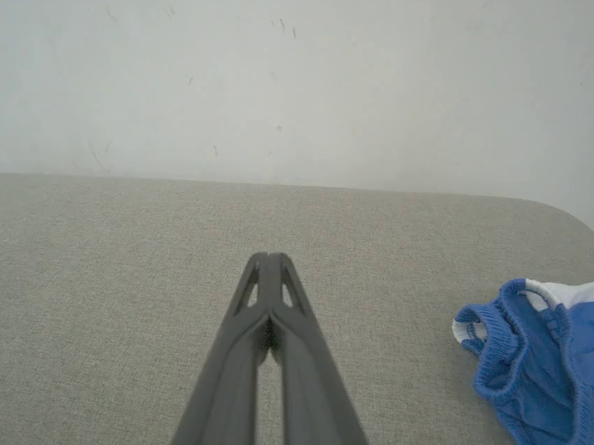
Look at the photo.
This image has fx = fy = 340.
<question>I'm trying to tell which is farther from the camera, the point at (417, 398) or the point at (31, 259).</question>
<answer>point at (31, 259)</answer>
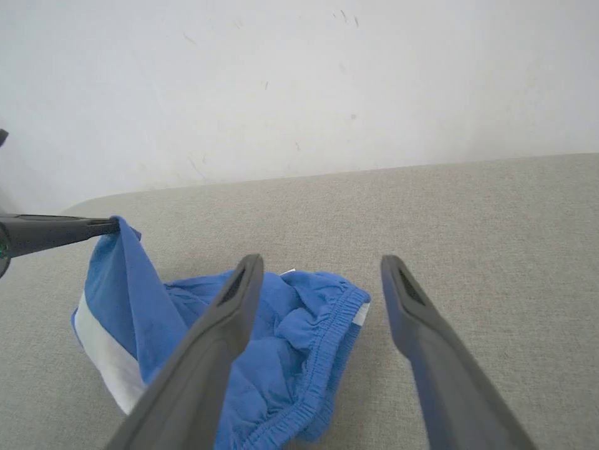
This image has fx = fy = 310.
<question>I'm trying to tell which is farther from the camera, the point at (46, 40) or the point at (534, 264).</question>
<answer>point at (46, 40)</answer>
